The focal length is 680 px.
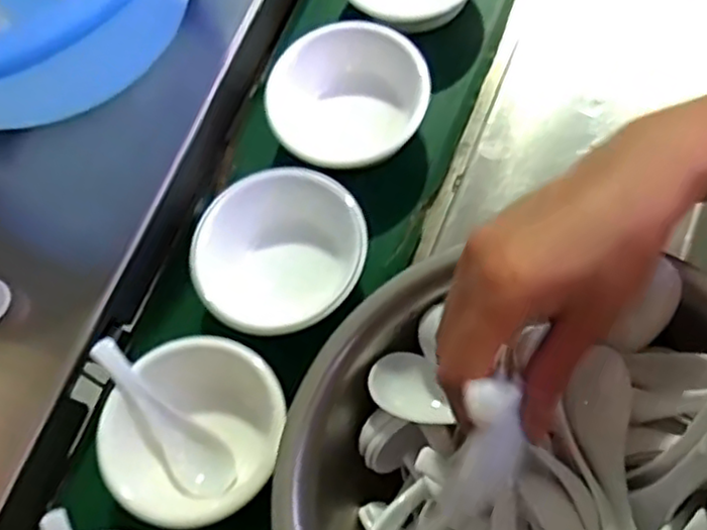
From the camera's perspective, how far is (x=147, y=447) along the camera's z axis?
454 mm

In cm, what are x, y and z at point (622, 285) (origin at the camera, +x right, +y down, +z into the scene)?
(10.3, 0.8, 24.5)

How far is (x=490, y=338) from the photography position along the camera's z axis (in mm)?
240

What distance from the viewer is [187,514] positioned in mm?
423

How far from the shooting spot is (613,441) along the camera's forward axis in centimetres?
31.3

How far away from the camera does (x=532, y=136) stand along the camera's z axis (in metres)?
0.47

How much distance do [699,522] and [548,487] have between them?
2.71 inches

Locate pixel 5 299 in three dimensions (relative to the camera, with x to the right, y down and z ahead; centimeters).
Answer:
(-22.3, 2.9, 50.7)

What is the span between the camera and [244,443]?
0.46 m

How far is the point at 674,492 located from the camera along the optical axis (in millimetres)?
283

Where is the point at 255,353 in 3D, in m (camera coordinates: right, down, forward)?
(-0.058, 0.061, 0.454)

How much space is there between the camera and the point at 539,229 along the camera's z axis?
245 millimetres

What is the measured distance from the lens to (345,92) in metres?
0.55

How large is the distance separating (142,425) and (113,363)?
0.04 metres

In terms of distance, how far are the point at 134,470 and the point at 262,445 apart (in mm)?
76
